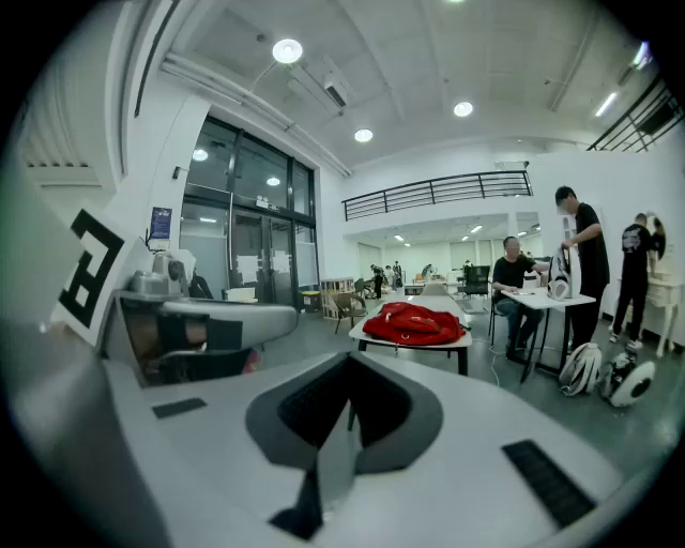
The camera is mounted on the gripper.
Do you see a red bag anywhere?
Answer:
yes
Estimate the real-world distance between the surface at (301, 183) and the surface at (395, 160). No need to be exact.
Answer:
approx 3.2 m
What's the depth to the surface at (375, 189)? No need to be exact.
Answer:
It's about 5.2 m away.
